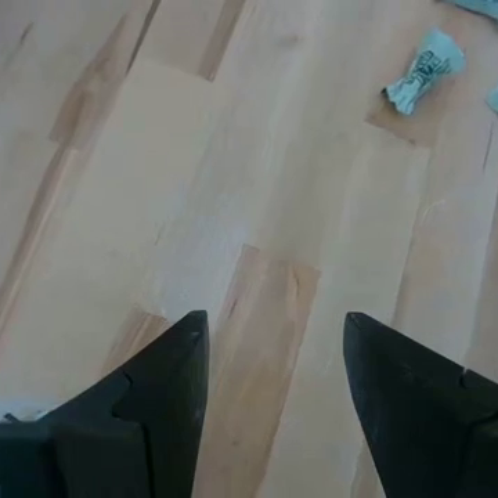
Operator: sideways move needed to align with the pale green Stevia sachet located at x=437, y=61 (cm)?
Robot: 10.5 centimetres to the right
Operator: Compute the distance along the gripper's forward axis from the finger tips to the pale green Stevia sachet located at x=437, y=61. Answer in cm.
Robot: ~18.4 centimetres
Operator: Compute the up-down displacement of the pale green Stevia sachet located at x=437, y=61 from the gripper's pointing axis in the gripper frame. Answer in cm.
Robot: 7.2 centimetres up
